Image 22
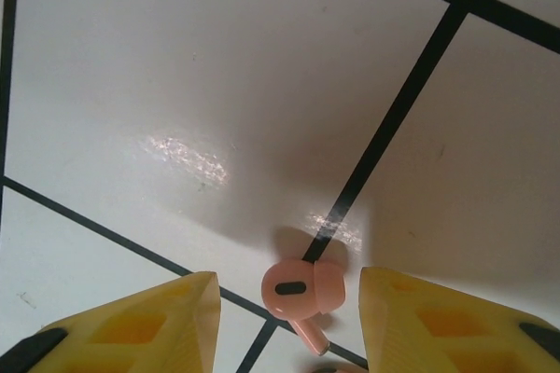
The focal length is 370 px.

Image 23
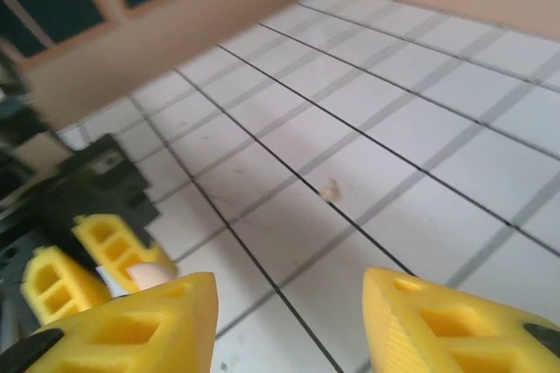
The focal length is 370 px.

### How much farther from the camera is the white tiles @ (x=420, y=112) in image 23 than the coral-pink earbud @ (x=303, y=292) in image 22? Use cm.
37.2

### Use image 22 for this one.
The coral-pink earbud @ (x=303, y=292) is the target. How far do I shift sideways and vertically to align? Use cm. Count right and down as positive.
(0.4, 0.1)

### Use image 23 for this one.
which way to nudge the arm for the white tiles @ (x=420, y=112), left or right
right

